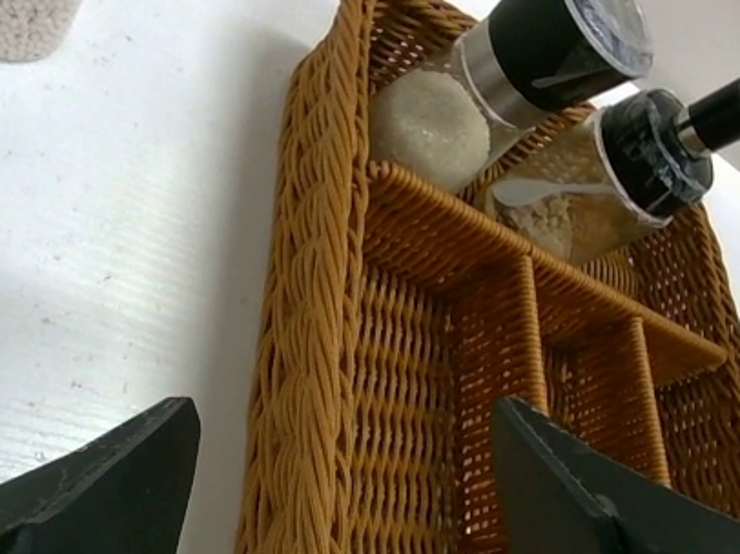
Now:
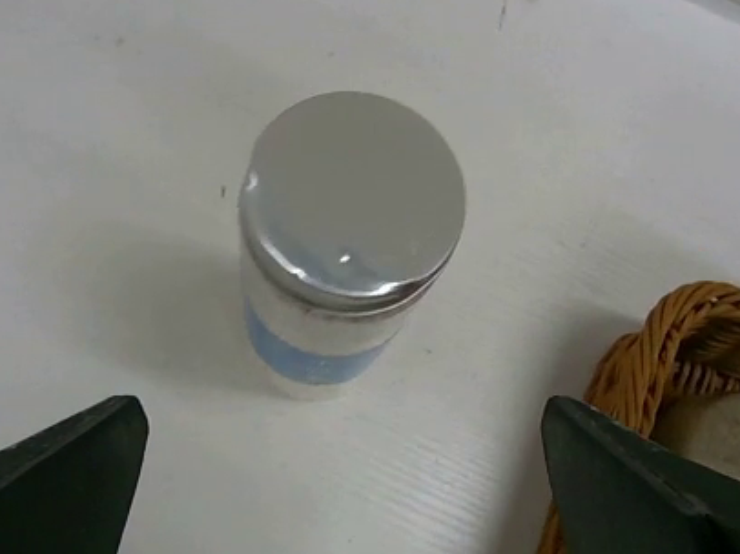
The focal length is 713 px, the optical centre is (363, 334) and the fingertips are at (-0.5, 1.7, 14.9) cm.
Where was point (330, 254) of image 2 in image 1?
out of view
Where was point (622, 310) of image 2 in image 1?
[301, 41]
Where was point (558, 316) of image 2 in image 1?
[250, 34]
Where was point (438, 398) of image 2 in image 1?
[147, 84]
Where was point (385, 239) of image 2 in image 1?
out of view
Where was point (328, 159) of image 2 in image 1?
out of view
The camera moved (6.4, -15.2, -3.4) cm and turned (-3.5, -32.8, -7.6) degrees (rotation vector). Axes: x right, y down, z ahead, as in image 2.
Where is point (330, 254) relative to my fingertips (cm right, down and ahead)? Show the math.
In image 1: out of view, so can't triangulate
Depth ≈ 17.4 cm
Right of the camera = (x - centre x) · depth / focal length = (330 - 363) · 17.4 / 713 = -0.8 cm
Down from the camera = (y - centre y) · depth / focal length = (254 - 334) · 17.4 / 713 = -2.0 cm
From the fingertips = (right, down, depth) - fingertips = (-0.8, -2.0, 17.4) - (-0.5, 1.7, 14.9) = (-0.3, -3.7, 2.5) cm
Between the fingers? no
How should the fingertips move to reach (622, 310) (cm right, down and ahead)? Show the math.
In image 1: (301, 41)
Lens distortion: small
With the camera's turn undone = (301, 41) rotated by (3.5, 32.8, 7.6) degrees = (797, -36)
Disparity in y = -36 - 310 = -346 px
Pixels from centre = -36 - 334 = -370 px
Depth = (focal length · move down - pixels from centre · move ahead) / disparity = (713 · (-15.2) - (-370) · (-3.4)) / (-346) = (-10837.6 - 1258) / (-346) = -12095.6 / (-346) = 35.0 cm
Right of the camera = (x - centre x) · depth / focal length = (622 - 363) · 35.0 / 713 = 12.7 cm
Down from the camera = (y - centre y) · depth / focal length = (310 - 334) · 35.0 / 713 = -1.2 cm
From the fingertips = (right, down, depth) - fingertips = (12.7, -1.2, 35.0) - (-0.5, 1.7, 14.9) = (13.2, -2.9, 20.1) cm
Between the fingers? no
